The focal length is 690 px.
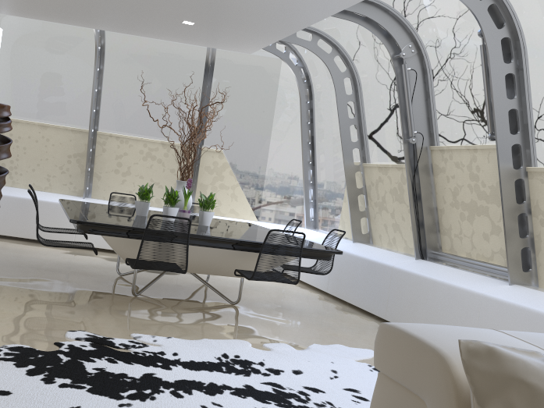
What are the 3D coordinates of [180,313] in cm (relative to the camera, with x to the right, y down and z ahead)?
(-83, 100, 633)

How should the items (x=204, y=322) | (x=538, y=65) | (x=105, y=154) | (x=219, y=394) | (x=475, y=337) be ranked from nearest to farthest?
(x=475, y=337), (x=219, y=394), (x=538, y=65), (x=204, y=322), (x=105, y=154)

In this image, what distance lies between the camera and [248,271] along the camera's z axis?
638cm

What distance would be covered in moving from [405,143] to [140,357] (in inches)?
151

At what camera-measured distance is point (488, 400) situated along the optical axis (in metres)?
1.71

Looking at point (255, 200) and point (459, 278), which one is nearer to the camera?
point (459, 278)

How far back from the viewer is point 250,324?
6294mm

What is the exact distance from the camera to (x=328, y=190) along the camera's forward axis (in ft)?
33.1

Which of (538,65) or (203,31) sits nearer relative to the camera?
(538,65)

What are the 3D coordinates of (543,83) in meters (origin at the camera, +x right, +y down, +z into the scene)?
(2.19, -0.97, 5.57)

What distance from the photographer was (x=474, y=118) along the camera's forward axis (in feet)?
21.4

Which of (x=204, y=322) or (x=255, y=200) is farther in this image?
(x=255, y=200)

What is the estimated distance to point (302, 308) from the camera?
7.57 meters

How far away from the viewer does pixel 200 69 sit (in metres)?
9.94

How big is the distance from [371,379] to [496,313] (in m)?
1.39

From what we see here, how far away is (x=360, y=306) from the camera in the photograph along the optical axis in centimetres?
785

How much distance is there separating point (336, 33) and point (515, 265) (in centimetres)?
371

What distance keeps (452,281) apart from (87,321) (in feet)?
10.6

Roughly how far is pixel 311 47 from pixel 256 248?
3254mm

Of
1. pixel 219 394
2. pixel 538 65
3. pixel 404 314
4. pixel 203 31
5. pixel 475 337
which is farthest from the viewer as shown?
pixel 203 31

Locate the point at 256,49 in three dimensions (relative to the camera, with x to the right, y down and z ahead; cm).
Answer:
(-19, -188, 841)

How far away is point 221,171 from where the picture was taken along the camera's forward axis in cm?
1037

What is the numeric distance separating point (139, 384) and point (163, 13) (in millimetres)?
4461
